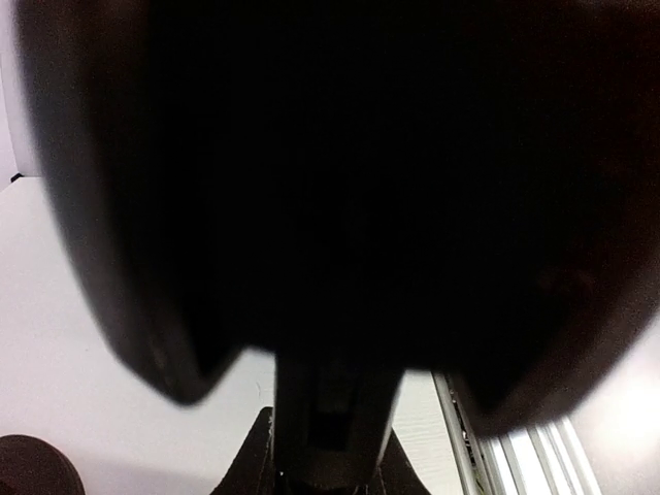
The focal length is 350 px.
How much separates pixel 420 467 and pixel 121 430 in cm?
22.1

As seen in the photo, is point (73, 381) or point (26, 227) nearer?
point (73, 381)

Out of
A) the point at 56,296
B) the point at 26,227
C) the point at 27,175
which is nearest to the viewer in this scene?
the point at 56,296

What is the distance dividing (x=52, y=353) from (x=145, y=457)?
0.468 ft

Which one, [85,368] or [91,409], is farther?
[85,368]

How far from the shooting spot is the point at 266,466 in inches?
2.49

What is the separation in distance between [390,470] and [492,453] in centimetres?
22.1

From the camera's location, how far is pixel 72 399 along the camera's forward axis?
215 millimetres

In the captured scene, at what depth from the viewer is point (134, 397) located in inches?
9.12

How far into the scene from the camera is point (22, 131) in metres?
0.514

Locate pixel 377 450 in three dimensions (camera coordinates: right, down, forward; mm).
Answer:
(11, 39, 57)

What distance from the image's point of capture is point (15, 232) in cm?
38.4

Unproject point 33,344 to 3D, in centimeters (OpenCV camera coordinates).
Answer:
(-27.3, 9.8, 24.7)

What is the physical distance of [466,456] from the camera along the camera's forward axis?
8.54 inches

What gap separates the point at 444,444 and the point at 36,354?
1.183 ft

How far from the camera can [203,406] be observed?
23.7cm

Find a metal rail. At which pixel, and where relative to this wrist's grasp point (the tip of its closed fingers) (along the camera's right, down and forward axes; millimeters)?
(535, 454), offset (168, 113, 110)

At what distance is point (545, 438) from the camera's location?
21.4 cm
